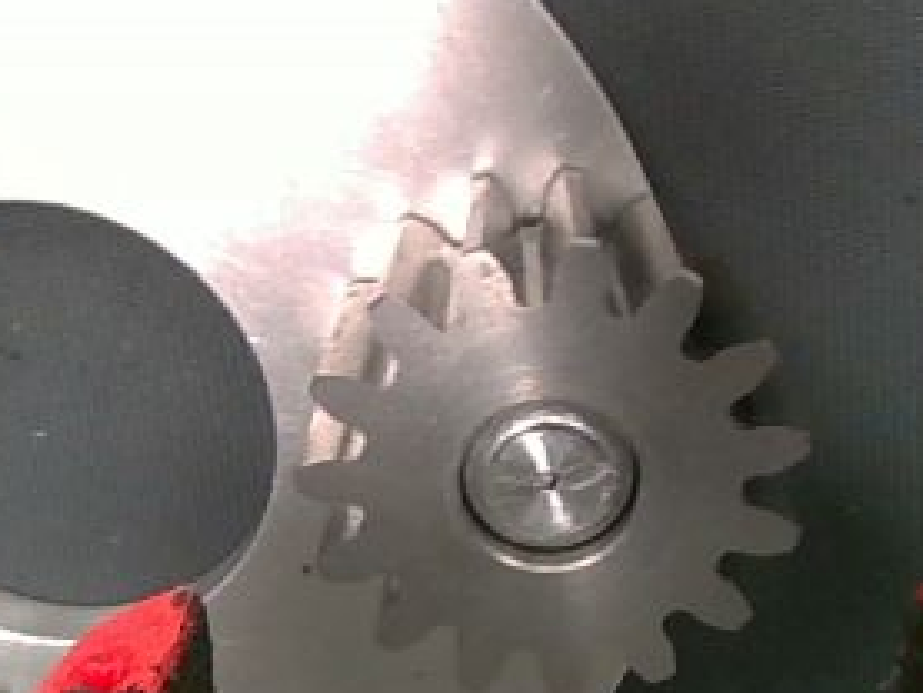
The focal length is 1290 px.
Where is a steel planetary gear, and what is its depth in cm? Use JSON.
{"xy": [538, 464], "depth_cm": 10.8}
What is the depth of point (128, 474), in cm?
14.3
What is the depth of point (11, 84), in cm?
12.4
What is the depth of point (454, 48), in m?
0.121
